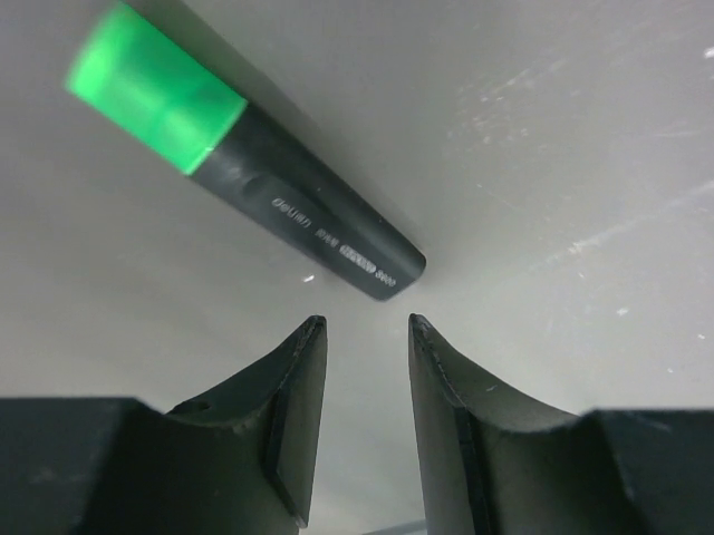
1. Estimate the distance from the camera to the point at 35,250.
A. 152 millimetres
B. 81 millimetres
A
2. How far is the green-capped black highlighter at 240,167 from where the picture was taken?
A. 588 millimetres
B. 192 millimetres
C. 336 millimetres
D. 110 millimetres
D
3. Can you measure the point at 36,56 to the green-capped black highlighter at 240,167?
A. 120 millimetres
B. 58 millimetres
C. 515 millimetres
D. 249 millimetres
B
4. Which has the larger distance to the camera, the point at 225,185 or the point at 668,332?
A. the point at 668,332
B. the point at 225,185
A
